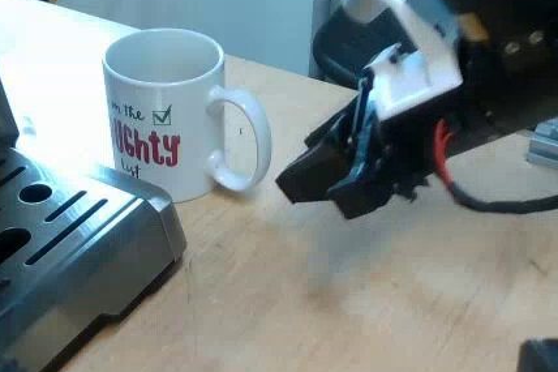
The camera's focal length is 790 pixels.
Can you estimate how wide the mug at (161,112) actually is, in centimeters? about 10.4 cm
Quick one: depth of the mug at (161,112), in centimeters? about 50.4 cm
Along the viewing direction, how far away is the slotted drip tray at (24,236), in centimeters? about 43.9 cm
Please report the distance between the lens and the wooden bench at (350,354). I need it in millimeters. about 443 mm
